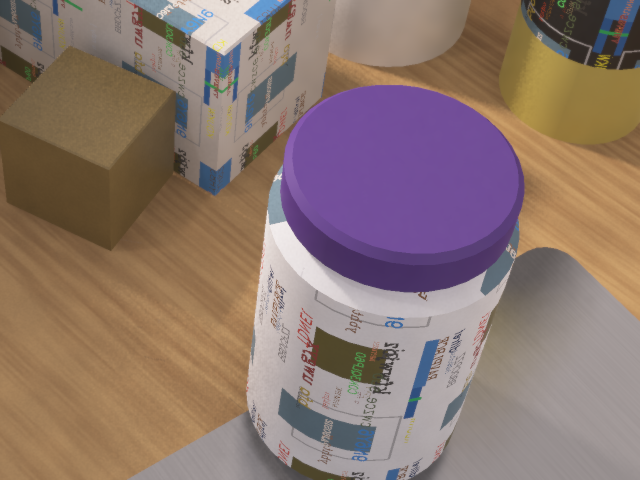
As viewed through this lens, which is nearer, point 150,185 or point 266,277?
point 266,277

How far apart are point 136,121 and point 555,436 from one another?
172 millimetres

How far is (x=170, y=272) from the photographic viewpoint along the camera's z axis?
1.485 feet

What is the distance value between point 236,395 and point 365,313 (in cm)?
10.4

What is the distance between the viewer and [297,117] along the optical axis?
0.50 metres

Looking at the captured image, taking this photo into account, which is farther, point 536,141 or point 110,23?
point 536,141

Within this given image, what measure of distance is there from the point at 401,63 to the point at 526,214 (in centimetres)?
8.7

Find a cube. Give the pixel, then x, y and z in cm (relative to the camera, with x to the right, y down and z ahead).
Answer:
(88, 146), at (-7.5, -3.0, 42.8)

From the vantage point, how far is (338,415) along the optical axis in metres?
0.37

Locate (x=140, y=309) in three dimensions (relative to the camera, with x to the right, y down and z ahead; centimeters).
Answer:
(-6.0, 2.3, 44.1)

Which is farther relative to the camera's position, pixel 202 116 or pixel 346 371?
pixel 202 116

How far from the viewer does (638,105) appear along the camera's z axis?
19.97 inches

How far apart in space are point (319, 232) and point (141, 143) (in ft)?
0.44

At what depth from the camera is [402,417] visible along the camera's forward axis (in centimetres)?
37.0

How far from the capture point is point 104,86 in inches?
17.56

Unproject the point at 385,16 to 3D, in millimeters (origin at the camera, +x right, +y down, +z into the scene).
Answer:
(25, -87, 510)

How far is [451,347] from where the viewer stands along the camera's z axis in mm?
350

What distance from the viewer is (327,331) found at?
13.53 inches
